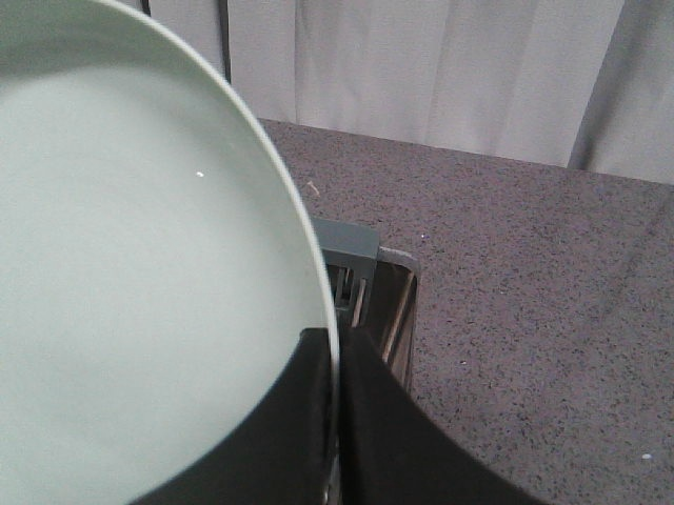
1. Distance of the spot at pixel [651, 142] from the lens? Measure in cm.
49.1 centimetres
2. The spot at pixel [126, 404] is how far from the camera? Measure in cm.
14.9 centimetres
3. What is the Euclidean distance between the spot at pixel [182, 458] and the spot at pixel [265, 311]? Measure in cm.
4.9 centimetres
4. So how far away from us is the spot at pixel [476, 471] in this picture? Measure in cm.
6.5 centimetres
